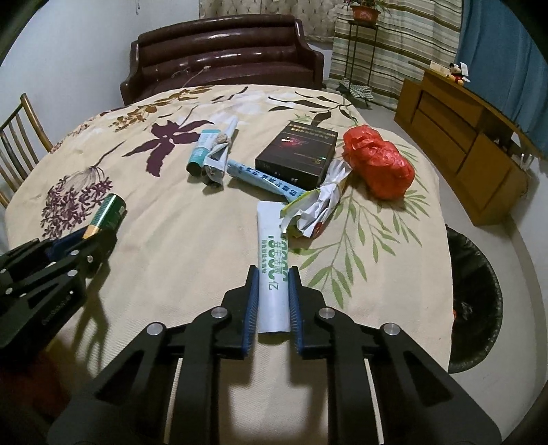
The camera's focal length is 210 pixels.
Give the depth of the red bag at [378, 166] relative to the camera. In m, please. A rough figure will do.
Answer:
Along the camera's viewing axis, the red bag at [378, 166] is 0.15 metres out.
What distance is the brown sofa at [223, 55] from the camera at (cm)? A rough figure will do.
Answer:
The depth of the brown sofa at [223, 55] is 160 centimetres.
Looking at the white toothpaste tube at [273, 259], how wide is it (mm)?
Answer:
The true width of the white toothpaste tube at [273, 259] is 17 millimetres.
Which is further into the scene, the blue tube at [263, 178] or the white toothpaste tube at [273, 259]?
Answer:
Between the blue tube at [263, 178] and the white toothpaste tube at [273, 259], the greater distance from the camera belongs to the blue tube.
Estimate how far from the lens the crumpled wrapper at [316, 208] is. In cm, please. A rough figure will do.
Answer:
From where the picture was taken, the crumpled wrapper at [316, 208] is about 14 centimetres away.
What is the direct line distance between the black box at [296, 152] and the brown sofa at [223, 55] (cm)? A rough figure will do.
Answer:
The estimated distance from the brown sofa at [223, 55] to the black box at [296, 152] is 222 centimetres.
